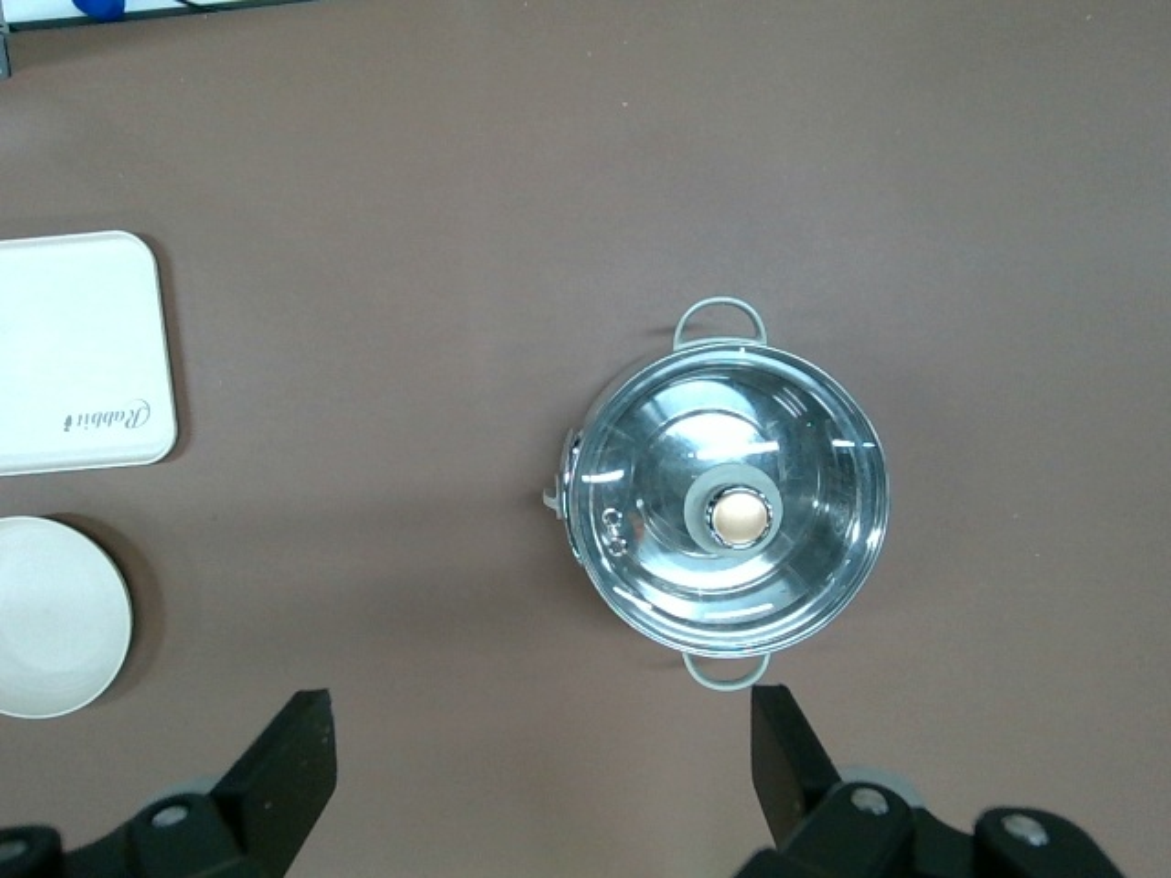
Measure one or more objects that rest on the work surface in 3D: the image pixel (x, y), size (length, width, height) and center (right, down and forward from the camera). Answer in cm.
1. silver pot with lid: [727, 500], [29.4, 24.2, 17.9], [12.2, 6.4, 57.6] cm

